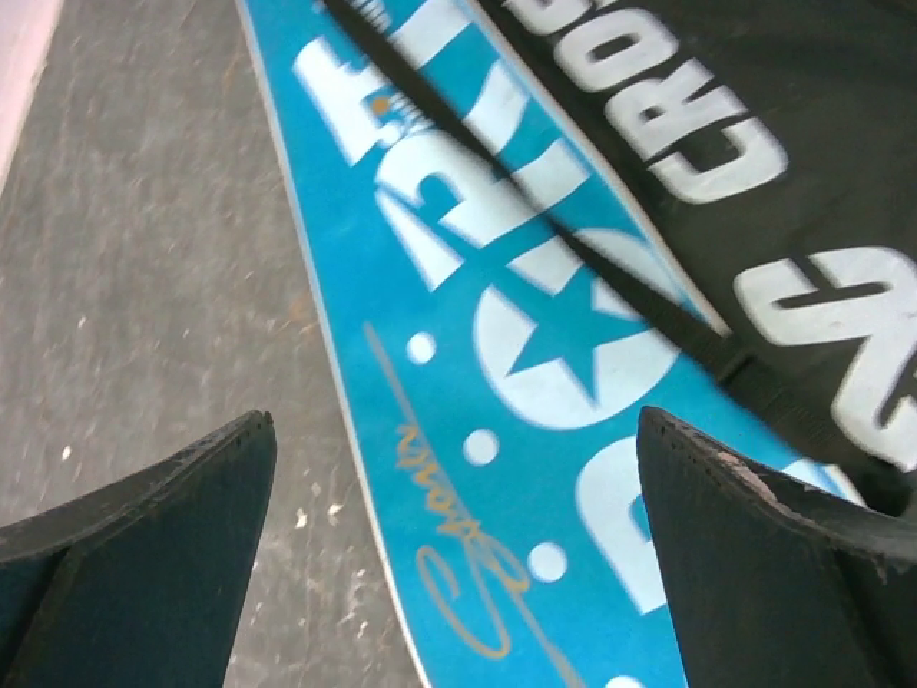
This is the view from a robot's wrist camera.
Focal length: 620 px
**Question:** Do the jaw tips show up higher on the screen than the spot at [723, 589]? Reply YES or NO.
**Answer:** YES

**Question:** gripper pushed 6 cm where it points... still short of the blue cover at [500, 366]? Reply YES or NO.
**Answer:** YES

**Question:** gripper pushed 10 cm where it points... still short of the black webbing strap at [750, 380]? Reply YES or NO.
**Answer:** NO

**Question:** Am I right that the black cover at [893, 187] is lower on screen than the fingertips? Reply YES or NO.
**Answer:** NO

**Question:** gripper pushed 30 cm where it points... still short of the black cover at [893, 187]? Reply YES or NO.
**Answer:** NO

